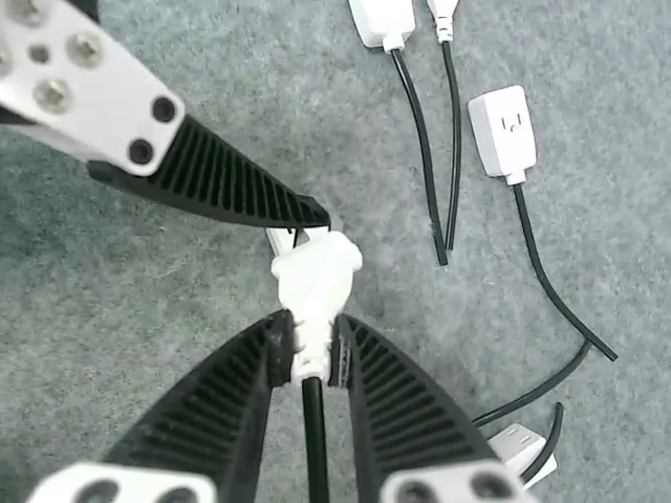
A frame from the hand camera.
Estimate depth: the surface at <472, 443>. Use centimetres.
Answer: 9 centimetres
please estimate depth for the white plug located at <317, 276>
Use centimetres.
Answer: 15 centimetres
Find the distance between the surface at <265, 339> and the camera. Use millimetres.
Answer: 120 millimetres
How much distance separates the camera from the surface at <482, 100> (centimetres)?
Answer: 28 centimetres
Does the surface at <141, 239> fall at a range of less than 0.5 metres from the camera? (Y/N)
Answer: Y
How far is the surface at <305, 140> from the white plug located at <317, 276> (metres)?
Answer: 0.14 metres
